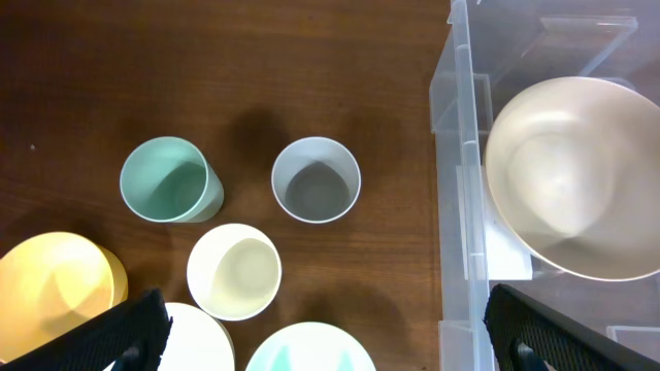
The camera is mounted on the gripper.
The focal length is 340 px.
**Question:** Working up from the photo's lower edge, would the pale yellow cup located at (63, 274) be met sooner than the green cup located at (170, 186)?
**Answer:** yes

**Question:** Which way should I push the green cup located at (170, 186) to get it closer to the pale yellow cup located at (63, 274): right or left, from the camera's view?
**Answer:** left

**Question:** Laying a cloth over one half of the frame, left or right, which half leaves the pale yellow cup located at (63, 274) covered?
**Answer:** left

**Question:** If this image were projected onto a thin translucent screen, which side of the white cup located at (315, 178) would the green cup located at (170, 186) seem to be on, right or left, to someone standing behind the screen?
**Answer:** right

